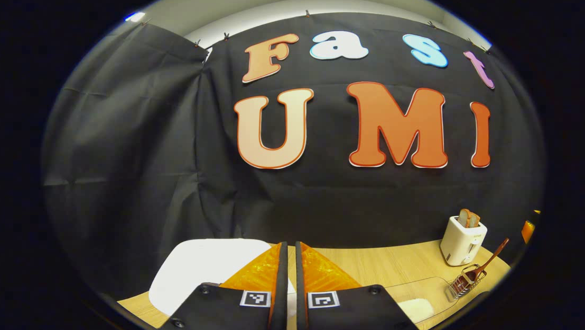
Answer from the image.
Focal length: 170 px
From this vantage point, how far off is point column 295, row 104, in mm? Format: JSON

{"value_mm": 555}

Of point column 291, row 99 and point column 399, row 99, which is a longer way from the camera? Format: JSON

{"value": "point column 291, row 99"}

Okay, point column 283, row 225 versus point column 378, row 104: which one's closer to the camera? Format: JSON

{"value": "point column 378, row 104"}

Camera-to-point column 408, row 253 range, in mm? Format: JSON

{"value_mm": 472}

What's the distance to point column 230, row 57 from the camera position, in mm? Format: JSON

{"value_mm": 731}

